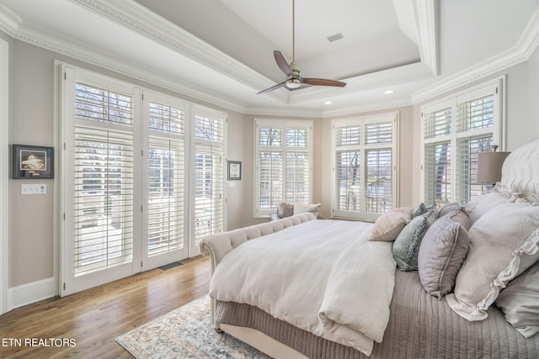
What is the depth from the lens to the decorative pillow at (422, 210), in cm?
209.4
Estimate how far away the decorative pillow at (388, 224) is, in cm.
195.6
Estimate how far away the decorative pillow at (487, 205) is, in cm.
181.3
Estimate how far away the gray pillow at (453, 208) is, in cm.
195.8
